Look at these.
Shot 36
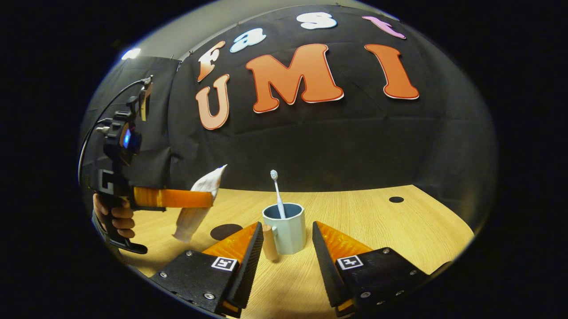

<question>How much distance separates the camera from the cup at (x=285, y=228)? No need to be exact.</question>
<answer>Around 22cm</answer>
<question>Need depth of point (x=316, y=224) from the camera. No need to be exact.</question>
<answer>Around 13cm</answer>
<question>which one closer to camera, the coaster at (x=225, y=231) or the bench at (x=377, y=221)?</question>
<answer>The bench</answer>
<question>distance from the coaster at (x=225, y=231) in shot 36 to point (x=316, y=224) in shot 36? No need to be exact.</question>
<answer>Around 31cm</answer>
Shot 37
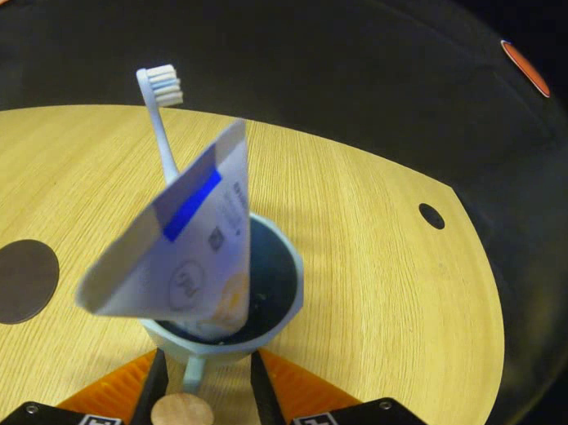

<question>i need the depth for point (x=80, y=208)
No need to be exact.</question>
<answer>Around 19cm</answer>
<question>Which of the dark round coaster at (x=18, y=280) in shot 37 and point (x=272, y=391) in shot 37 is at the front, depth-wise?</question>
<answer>Point (x=272, y=391) in shot 37</answer>
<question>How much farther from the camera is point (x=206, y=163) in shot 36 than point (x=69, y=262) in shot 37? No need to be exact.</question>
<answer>64cm</answer>
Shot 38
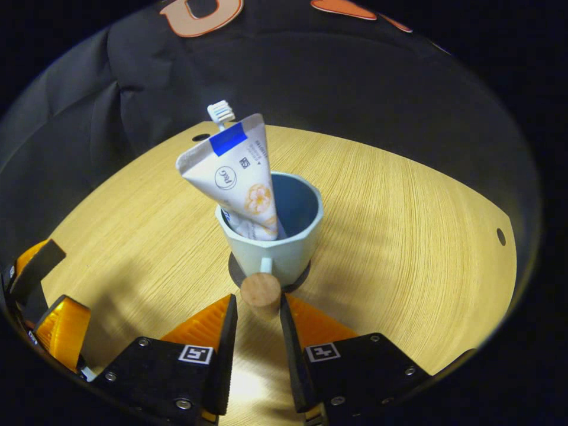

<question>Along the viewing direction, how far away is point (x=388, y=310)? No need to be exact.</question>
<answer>Around 17cm</answer>
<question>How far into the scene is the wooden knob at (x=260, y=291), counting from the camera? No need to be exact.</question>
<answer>Around 10cm</answer>
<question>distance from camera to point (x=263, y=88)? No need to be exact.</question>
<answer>Around 38cm</answer>
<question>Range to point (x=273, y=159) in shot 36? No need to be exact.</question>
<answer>Around 62cm</answer>
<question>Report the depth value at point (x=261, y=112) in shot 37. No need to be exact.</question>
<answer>Around 40cm</answer>
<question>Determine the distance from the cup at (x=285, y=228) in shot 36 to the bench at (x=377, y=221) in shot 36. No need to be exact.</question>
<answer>Around 25cm</answer>
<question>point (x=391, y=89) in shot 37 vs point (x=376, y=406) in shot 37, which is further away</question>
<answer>Point (x=391, y=89) in shot 37</answer>
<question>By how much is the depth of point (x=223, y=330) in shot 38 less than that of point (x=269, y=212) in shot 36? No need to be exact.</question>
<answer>18cm</answer>
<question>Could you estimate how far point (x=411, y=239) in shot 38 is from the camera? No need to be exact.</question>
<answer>Around 23cm</answer>
